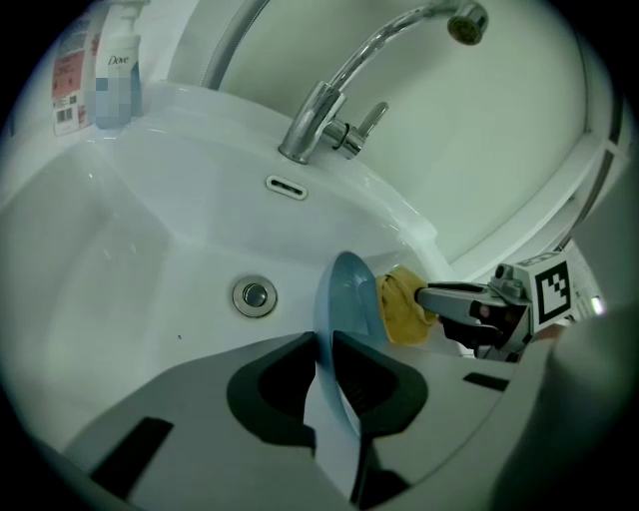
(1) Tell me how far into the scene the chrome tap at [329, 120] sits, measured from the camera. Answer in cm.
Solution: about 15.3 cm
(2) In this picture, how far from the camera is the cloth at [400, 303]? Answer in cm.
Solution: about 18.5 cm
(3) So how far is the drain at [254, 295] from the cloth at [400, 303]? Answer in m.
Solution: about 0.203 m
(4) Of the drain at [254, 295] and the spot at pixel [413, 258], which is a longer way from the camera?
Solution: the spot at pixel [413, 258]
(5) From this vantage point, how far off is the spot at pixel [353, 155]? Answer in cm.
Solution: about 19.7 cm
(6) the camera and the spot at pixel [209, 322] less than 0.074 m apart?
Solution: no
